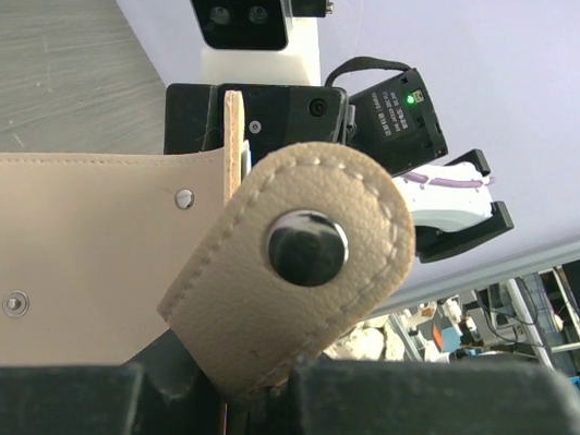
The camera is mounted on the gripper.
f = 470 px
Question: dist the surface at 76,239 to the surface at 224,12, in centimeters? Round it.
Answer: 12 cm.

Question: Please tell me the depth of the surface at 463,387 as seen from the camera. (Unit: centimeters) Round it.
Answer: 3 cm.

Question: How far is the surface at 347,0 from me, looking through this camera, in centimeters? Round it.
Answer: 77 cm.

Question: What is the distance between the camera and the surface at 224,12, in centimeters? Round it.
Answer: 21 cm.

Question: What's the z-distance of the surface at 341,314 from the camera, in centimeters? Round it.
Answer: 7 cm.

